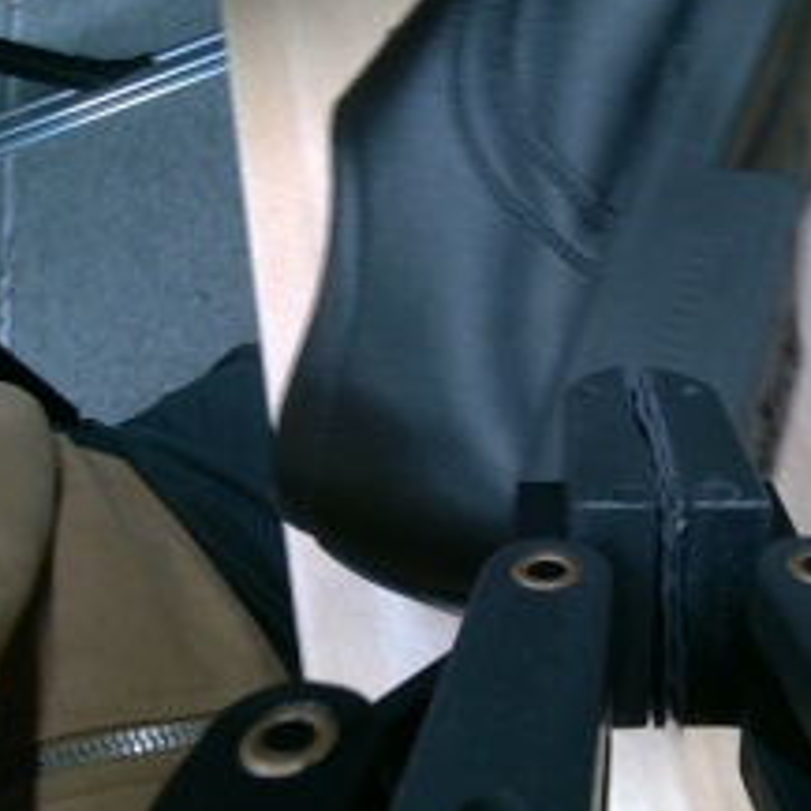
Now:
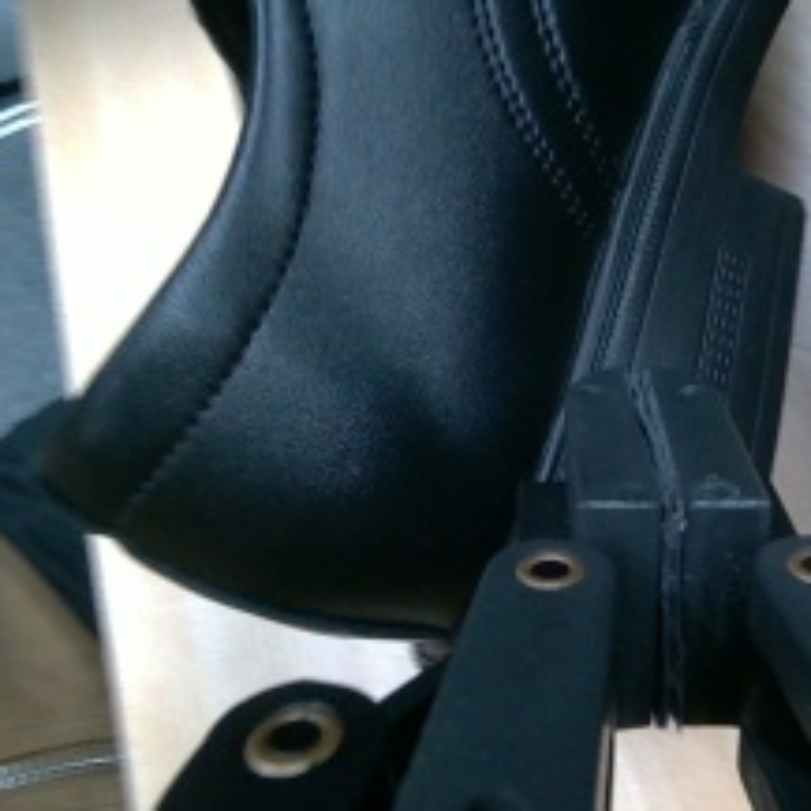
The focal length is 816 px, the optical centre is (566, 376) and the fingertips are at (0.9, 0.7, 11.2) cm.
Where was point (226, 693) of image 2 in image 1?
[403, 665]
